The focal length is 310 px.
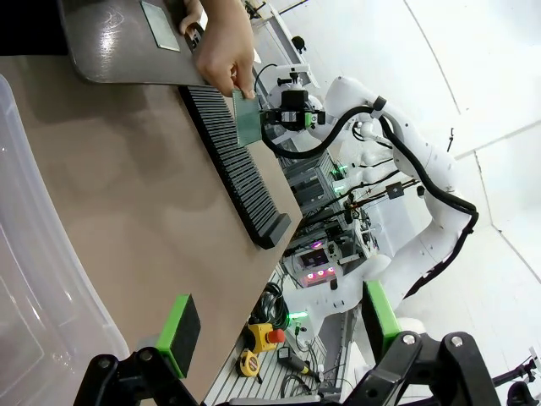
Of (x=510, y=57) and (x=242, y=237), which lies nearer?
(x=242, y=237)

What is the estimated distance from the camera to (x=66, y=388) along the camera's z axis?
0.24 meters

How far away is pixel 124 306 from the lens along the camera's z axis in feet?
1.19

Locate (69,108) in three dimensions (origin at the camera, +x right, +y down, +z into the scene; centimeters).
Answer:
(-30.1, -14.8, 37.4)

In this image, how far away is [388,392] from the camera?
0.244 ft

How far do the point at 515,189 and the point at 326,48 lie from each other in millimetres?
3471

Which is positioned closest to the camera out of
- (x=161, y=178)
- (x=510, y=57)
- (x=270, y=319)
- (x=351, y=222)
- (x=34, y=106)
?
(x=34, y=106)

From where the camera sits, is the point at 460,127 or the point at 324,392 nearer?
the point at 324,392

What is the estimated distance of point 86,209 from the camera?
1.187ft

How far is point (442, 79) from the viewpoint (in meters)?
3.36

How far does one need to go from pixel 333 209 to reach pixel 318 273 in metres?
0.70

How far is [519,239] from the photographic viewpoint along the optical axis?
317.4cm

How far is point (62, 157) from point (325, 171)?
8.230ft

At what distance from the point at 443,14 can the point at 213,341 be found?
439.6 cm

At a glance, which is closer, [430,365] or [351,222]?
[430,365]

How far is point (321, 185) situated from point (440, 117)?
2276mm

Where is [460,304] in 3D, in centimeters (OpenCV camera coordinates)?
(226.8, 115.3, 304.9)

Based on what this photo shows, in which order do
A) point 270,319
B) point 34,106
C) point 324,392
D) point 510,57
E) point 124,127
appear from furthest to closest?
point 510,57 → point 324,392 → point 270,319 → point 124,127 → point 34,106

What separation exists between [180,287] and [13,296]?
275 mm

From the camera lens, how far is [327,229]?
276.0cm

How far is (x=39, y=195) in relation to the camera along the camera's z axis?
0.22 meters

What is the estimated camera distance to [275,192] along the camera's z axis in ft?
3.19

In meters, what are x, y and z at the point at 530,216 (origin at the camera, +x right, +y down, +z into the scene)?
(3.860, 0.128, 3.374)
